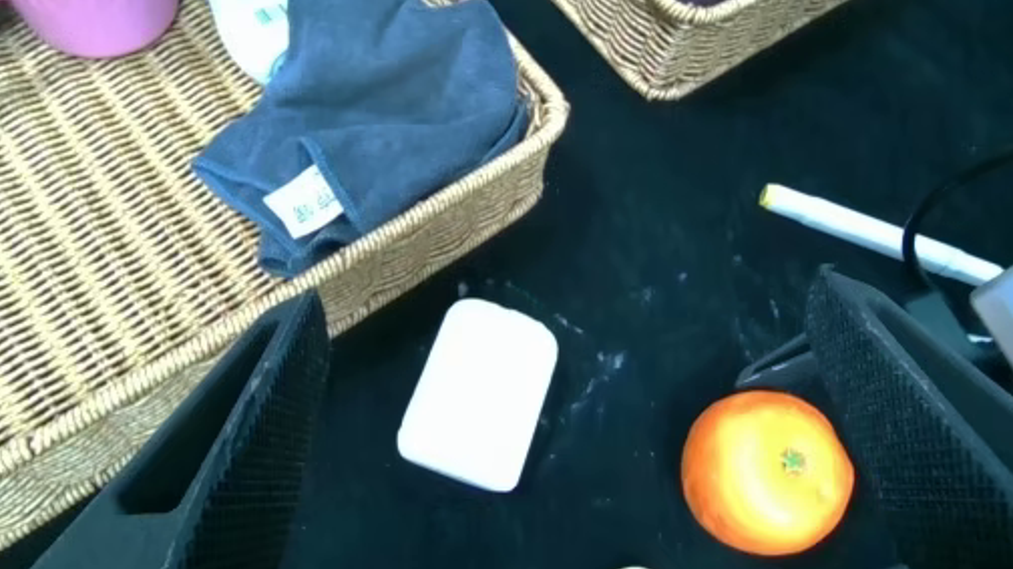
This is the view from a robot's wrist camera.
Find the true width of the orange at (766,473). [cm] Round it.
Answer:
Somewhere near 8 cm.
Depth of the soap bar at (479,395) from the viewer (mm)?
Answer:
306 mm from the camera.
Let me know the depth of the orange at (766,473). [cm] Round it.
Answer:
Somewhere near 28 cm.
